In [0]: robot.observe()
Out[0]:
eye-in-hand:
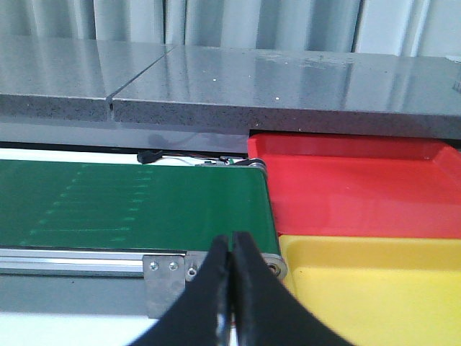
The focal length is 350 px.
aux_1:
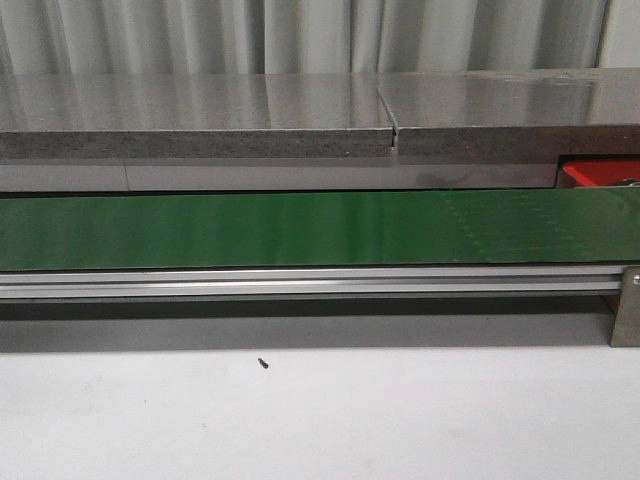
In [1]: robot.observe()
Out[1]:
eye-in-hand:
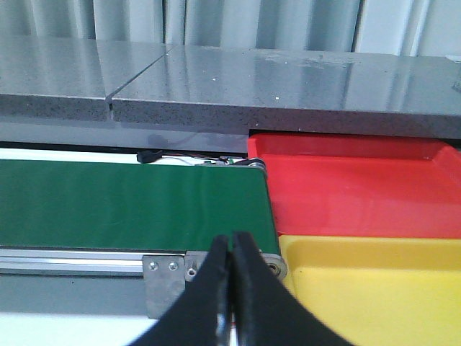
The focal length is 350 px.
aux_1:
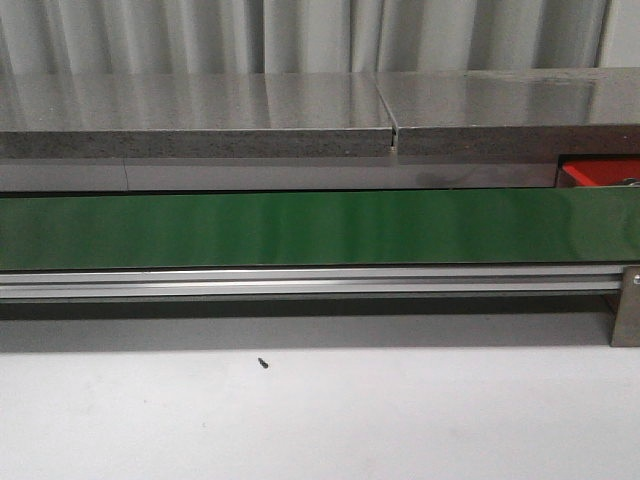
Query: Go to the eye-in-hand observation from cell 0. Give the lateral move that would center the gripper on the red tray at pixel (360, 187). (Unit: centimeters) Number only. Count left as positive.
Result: -18.3
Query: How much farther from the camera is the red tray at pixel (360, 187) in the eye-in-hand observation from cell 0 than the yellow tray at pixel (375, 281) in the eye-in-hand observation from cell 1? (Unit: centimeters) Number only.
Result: 15.8
